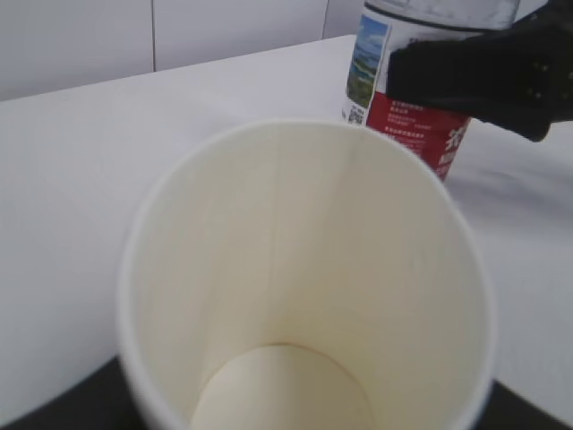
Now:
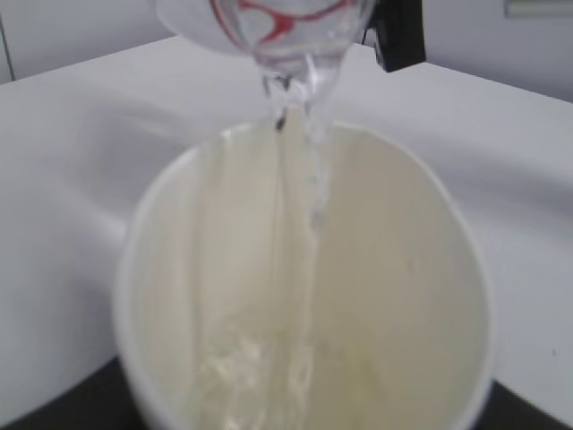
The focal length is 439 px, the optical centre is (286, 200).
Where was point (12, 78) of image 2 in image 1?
[154, 68]
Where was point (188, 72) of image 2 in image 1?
[298, 76]
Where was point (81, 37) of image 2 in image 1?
[210, 40]
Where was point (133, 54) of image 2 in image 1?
[251, 59]
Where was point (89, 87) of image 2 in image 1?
[216, 81]
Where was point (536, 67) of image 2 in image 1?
out of view
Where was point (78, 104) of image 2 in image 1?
[207, 94]
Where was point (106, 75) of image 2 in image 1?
[228, 74]
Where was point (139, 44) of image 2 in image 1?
[254, 51]
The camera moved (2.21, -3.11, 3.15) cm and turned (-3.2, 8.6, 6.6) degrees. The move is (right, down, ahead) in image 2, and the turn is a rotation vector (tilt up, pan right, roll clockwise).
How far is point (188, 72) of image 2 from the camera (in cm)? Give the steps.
Match in image 1: (298, 76)
Lens distortion: small
With the camera's turn undone = (298, 76) rotated by (3.2, -8.6, -6.6) degrees = (215, 51)
Shift in x = 215 - 188 = 27 px
Pixels from centre = 215 - 286 = -71 px
Depth = (focal length * move right - pixels from centre * move ahead) / shift = (439 * 2.21 - (-71) * 3.15) / 27 = (970.19 - (-223.65)) / 27 = 1193.84 / 27 = 44.2 cm
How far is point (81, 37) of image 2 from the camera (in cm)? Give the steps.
Match in image 1: (210, 40)
Lens distortion: small
With the camera's turn undone = (210, 40) rotated by (3.2, -8.6, -6.6) degrees = (116, 19)
Shift in x = 116 - 81 = 35 px
Pixels from centre = 116 - 286 = -170 px
Depth = (focal length * move right - pixels from centre * move ahead) / shift = (439 * 2.21 - (-170) * 3.15) / 35 = (970.19 - (-535.5)) / 35 = 1505.69 / 35 = 43.0 cm
